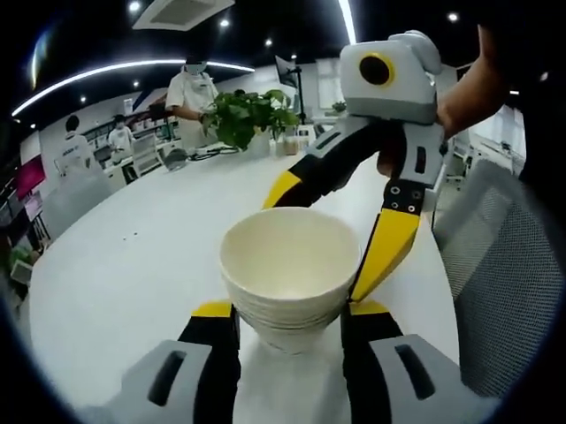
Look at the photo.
Measure how far the surface at (373, 202) and the counter at (133, 256) are from each other. Tell me briefly.
Answer:
51.2 centimetres or so.
Of the counter at (133, 256) and the surface at (145, 319), which has the smaller depth? Tell me briefly.
Answer:
The surface at (145, 319), I think.
Depth reading at the surface at (392, 196)? Tell me briefly.
Answer:
Around 9.1 centimetres.
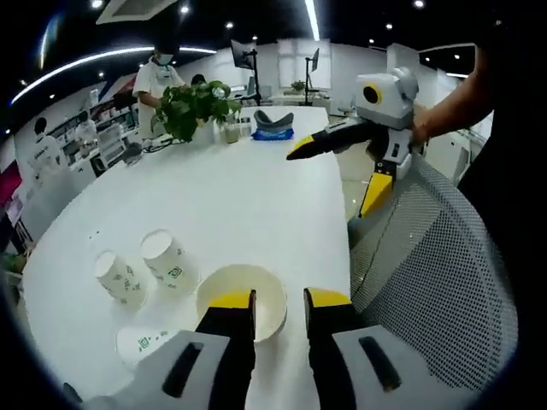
Measure how far the white table at (231, 196) and the potted plant at (194, 107) are from each other. Tell me briefly.
Answer:
44.5 centimetres or so.
Of the white table at (231, 196) and the surface at (326, 79), which has the smaller depth? Tell me briefly.
Answer:
The white table at (231, 196), I think.
Depth reading at the potted plant at (194, 107)? Tell me briefly.
Answer:
Around 57.1 centimetres.
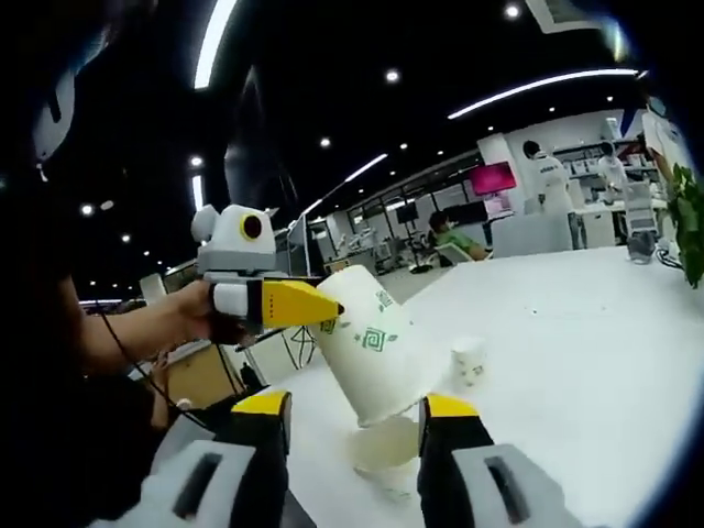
Measure how far the held cup at (369, 347) and the surface at (293, 429) are from each other. Tell me briefly.
Answer:
37.0 centimetres or so.
Of the surface at (351, 415) and the held cup at (369, 347), which has the smaller depth? Tell me briefly.
Answer:
The held cup at (369, 347), I think.
Depth reading at the surface at (528, 311)? Tell me briefly.
Answer:
Around 45.5 centimetres.
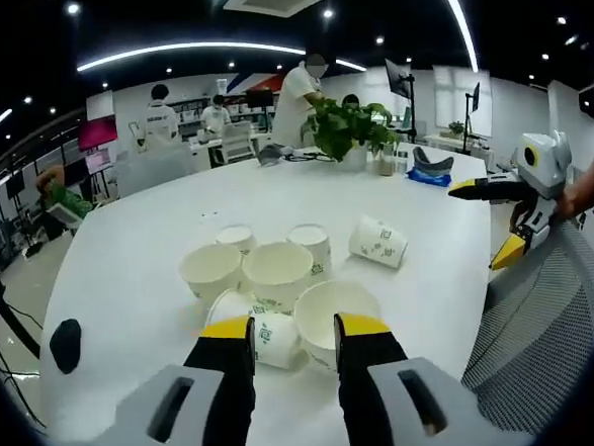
Measure how far the surface at (315, 321) and the potted plant at (348, 125) are from each other. Tell me briefly.
Answer:
70.3 centimetres or so.
Of the white table at (136, 267) and the surface at (196, 43), which has the smaller depth? Tell me briefly.
Answer:
The white table at (136, 267), I think.
Depth reading at the potted plant at (348, 125)? Tell me briefly.
Answer:
Around 70.1 centimetres.
